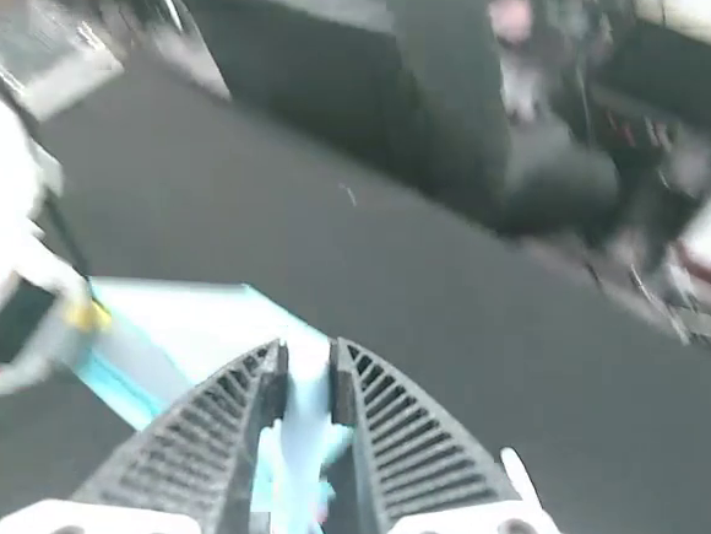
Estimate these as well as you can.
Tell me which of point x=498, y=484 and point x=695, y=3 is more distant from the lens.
point x=695, y=3

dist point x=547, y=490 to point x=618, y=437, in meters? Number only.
0.074

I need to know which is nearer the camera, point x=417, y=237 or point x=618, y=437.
point x=618, y=437

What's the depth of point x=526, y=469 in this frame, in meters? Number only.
0.371

